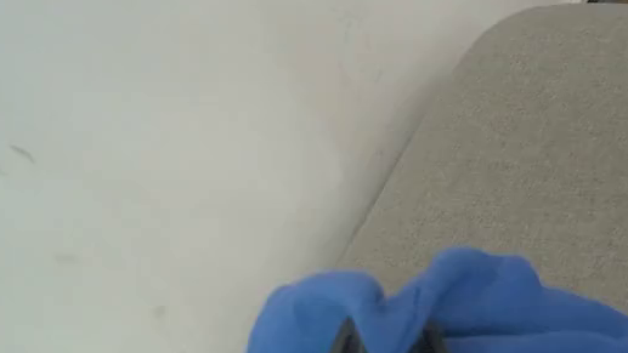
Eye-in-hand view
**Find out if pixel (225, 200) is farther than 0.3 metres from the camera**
Yes.

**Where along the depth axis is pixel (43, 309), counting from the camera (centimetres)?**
38.2

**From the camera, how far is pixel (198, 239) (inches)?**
18.5

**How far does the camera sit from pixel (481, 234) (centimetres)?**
42.2

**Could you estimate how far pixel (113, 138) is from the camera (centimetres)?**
39.9

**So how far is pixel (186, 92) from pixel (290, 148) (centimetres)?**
12.0

